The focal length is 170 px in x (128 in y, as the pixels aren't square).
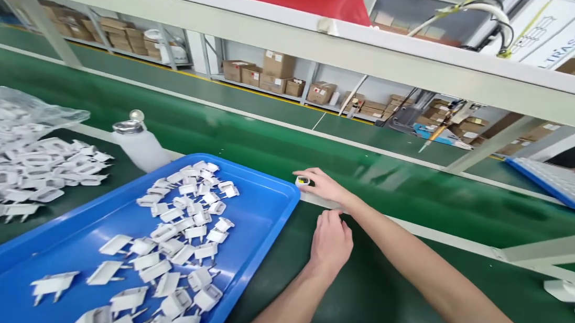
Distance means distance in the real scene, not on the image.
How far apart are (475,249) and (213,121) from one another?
115.0cm

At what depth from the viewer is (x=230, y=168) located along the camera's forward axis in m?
0.498

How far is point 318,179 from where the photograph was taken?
1.451ft

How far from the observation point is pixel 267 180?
1.550 ft

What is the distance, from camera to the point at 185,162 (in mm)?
495

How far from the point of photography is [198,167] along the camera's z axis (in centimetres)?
49.0

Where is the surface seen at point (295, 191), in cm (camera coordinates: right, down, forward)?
(2.4, 10.2, 43.9)

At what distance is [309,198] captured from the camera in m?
0.461

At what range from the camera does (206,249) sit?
0.333 metres

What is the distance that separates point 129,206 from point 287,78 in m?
3.176

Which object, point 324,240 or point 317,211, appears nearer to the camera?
point 324,240

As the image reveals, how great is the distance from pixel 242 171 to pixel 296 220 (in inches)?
8.69

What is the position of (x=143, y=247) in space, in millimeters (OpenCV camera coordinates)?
(-241, 194, 335)

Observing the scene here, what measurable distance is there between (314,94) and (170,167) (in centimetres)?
306.7

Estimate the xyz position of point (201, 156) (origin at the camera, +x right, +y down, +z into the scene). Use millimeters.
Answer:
(-233, -18, 506)

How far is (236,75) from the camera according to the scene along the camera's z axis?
3100 millimetres

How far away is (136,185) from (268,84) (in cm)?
324.7

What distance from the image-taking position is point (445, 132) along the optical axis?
41.91 inches

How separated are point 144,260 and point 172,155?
0.306 m
